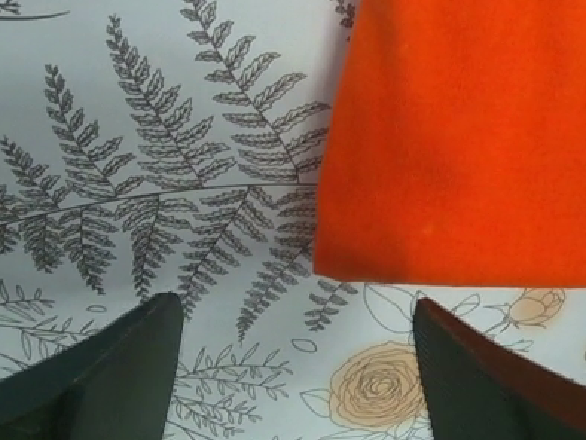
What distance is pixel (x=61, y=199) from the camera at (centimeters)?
Around 14.5 centimeters.
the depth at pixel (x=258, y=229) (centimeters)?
Maybe 15.8 centimeters.
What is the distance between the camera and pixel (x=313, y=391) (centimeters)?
About 19.1 centimeters.
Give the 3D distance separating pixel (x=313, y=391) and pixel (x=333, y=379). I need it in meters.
They're about 0.008 meters apart.
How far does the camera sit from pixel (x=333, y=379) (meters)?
The depth is 0.190 meters.
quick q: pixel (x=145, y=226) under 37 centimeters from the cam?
Yes.
